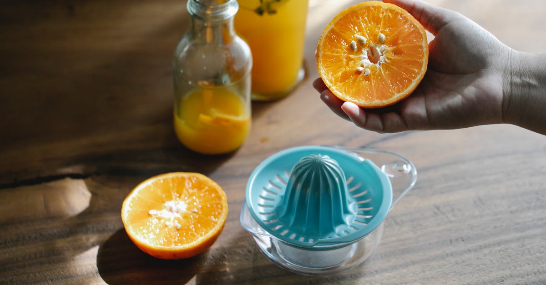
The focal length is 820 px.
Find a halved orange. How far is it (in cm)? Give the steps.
Position in the image: (174, 214)
Edge pixels: (123, 223), (227, 206)
Size in the image = sqrt((227 - 123)^2 + (223 - 206)^2) = 105 px
True size: about 7.7 cm
Depth = focal length * true size / size in the image = 820 * 7.7 / 105 = 60.1 cm
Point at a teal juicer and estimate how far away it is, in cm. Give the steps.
Position in the image: (322, 205)
Edge pixels: (245, 229), (416, 173)
Size in the image = sqrt((416 - 245)^2 + (229 - 173)^2) = 180 px
True size: about 13.1 cm
Depth = focal length * true size / size in the image = 820 * 13.1 / 180 = 59.7 cm
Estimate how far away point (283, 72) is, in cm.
72.5
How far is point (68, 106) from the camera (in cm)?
72.3
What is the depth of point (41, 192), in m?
0.65
